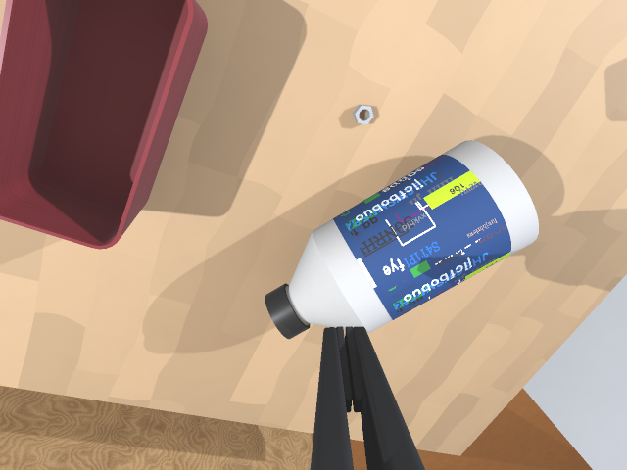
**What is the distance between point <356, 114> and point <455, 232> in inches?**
3.3

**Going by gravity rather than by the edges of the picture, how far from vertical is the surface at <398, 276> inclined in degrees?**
75

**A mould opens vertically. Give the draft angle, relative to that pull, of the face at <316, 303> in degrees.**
47

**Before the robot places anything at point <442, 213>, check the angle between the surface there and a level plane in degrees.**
43

